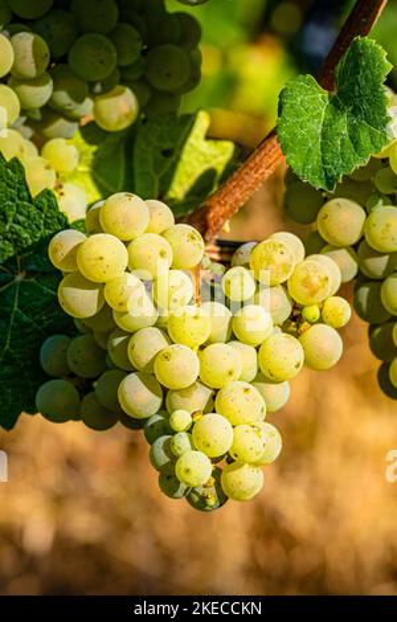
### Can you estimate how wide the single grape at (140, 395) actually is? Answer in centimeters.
1.4 cm.

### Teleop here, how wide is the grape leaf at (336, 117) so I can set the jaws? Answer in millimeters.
45 mm.

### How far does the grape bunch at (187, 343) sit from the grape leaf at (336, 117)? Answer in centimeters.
8.1 cm.

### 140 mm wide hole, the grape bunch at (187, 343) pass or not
Yes.

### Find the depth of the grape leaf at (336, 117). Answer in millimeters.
435 mm.

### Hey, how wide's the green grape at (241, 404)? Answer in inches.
0.6 in.

